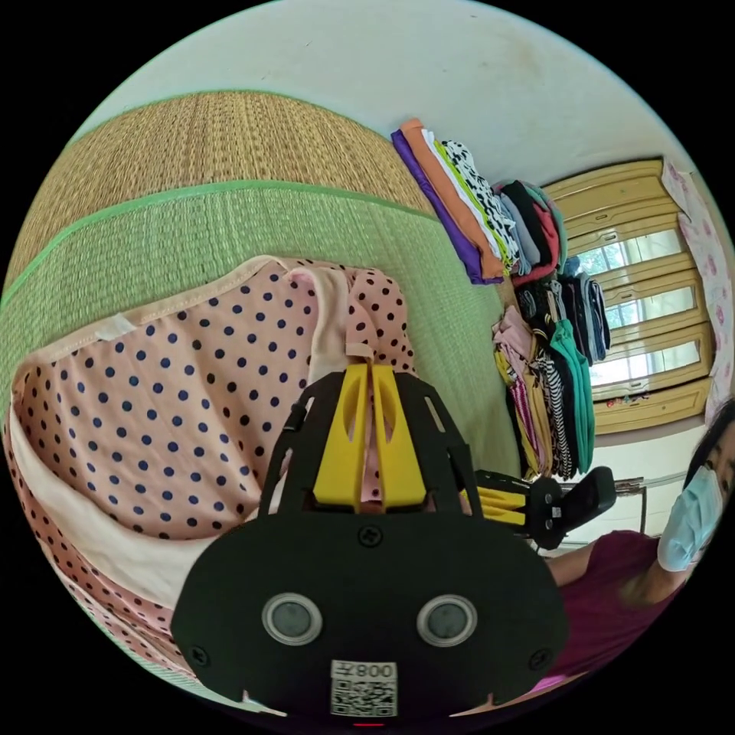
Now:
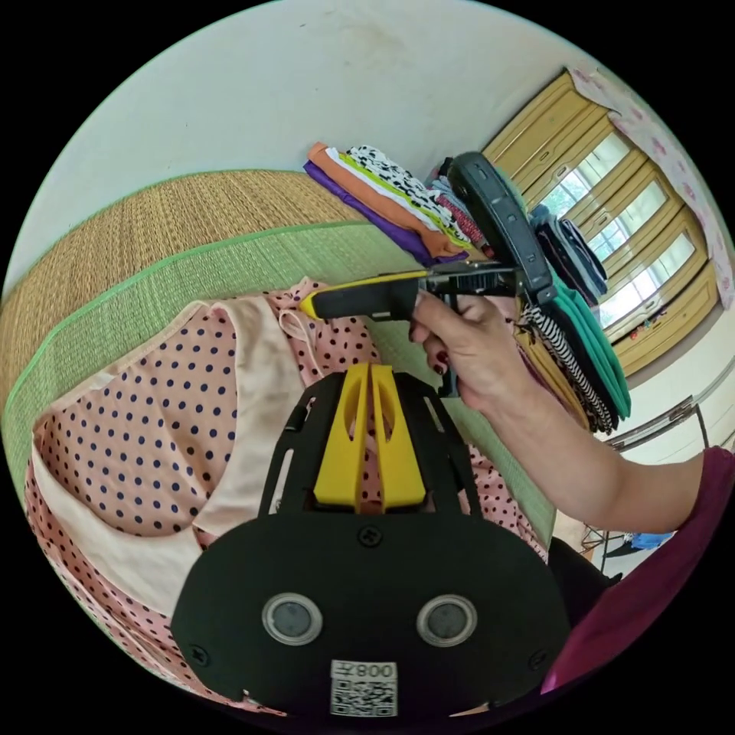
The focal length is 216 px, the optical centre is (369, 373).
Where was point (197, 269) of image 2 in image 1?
[286, 209]
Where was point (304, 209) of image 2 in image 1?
[389, 182]
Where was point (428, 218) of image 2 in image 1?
[496, 243]
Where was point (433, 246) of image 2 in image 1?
[488, 269]
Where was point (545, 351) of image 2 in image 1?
[541, 396]
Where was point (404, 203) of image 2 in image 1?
[480, 219]
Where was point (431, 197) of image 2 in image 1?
[506, 226]
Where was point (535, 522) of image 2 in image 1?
hidden
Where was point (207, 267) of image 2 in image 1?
[297, 211]
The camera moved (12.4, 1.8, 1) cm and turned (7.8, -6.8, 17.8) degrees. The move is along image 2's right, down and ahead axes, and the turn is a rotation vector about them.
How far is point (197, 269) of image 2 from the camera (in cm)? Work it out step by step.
In image 1: (286, 209)
Lens distortion: too large to triangulate
Estimated depth ≈ 22.9 cm
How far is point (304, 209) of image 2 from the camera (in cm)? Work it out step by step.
In image 1: (389, 182)
Lens distortion: too large to triangulate
Estimated depth ≈ 41.3 cm
